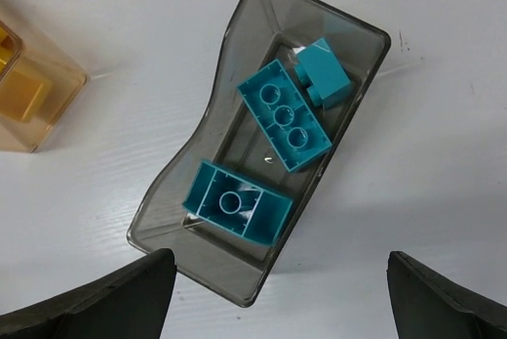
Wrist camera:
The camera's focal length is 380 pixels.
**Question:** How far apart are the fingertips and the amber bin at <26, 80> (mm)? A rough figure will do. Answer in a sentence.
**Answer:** The separation between the fingertips and the amber bin at <26, 80> measures 201 mm.

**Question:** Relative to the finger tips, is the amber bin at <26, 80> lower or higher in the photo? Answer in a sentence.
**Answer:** The amber bin at <26, 80> is higher in the photo.

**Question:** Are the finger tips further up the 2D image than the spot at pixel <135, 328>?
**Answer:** Yes.

